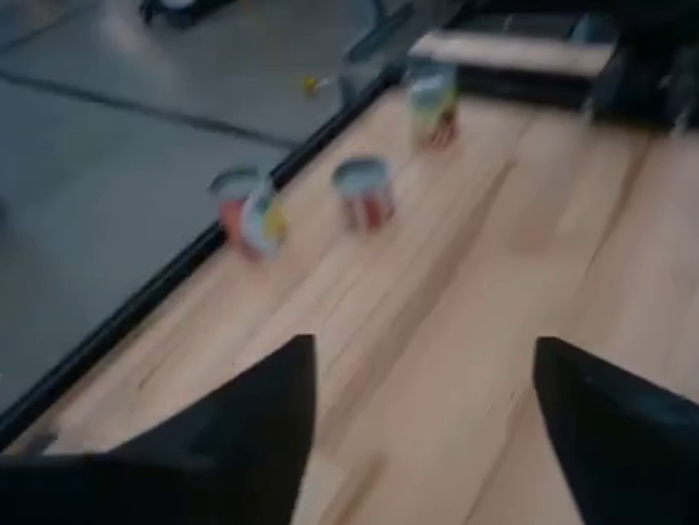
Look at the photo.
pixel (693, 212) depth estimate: 49 cm
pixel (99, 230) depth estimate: 224 cm
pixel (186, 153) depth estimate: 257 cm
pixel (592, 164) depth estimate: 58 cm
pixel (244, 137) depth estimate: 256 cm
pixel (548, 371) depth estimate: 10 cm
